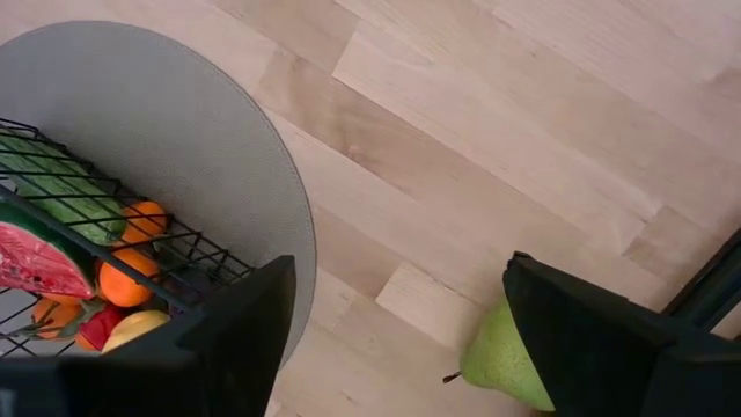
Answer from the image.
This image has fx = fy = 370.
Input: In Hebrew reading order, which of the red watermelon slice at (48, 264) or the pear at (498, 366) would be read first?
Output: the pear
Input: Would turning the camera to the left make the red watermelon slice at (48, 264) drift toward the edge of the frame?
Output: no
